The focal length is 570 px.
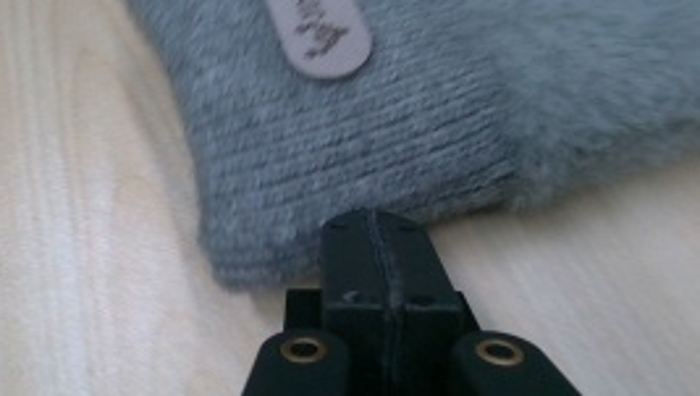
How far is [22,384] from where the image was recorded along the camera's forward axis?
0.12 meters

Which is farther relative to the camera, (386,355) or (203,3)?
(203,3)

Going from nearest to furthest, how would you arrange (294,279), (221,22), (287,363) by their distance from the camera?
(287,363) → (294,279) → (221,22)

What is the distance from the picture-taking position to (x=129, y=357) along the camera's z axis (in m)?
0.12

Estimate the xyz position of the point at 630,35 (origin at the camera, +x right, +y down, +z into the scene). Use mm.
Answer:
(63, -37, 134)

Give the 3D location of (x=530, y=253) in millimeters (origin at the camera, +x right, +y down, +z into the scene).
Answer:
(38, 12, 123)

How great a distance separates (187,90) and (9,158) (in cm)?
5.4

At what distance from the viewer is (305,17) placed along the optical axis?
135mm

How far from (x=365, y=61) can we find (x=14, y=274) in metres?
0.10

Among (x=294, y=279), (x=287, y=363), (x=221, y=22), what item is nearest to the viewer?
(x=287, y=363)

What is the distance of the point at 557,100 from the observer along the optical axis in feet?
0.41

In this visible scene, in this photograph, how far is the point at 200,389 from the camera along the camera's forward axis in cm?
11.4

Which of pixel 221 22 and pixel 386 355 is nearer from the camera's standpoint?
pixel 386 355

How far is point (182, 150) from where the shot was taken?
13.8 centimetres

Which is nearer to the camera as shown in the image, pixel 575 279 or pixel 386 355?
pixel 386 355

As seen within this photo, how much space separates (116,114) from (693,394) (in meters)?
0.14

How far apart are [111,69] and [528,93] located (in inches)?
4.19

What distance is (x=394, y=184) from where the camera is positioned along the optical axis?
11.4cm

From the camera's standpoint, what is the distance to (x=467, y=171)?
0.398ft

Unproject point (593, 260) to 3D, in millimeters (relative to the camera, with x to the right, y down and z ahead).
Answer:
(51, 13, 122)

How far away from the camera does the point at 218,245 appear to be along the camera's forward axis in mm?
117

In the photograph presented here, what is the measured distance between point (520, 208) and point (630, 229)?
0.075 feet

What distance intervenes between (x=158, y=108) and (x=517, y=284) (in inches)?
3.80
